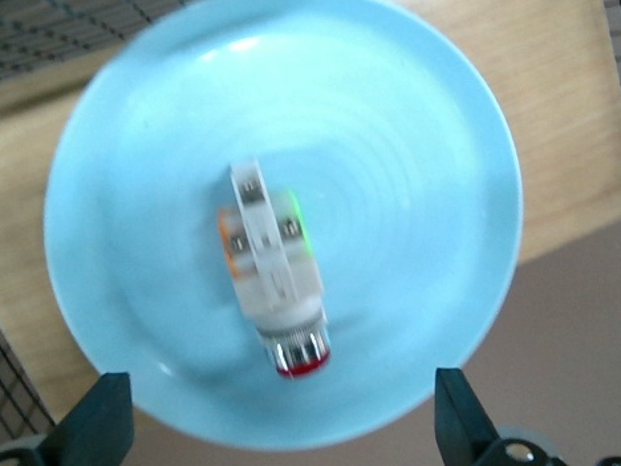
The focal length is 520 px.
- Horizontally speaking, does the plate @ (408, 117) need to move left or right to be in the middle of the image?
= left
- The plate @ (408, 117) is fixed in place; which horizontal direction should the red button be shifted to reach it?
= right
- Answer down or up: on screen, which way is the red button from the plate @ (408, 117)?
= down
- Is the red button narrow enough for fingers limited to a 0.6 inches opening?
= No.
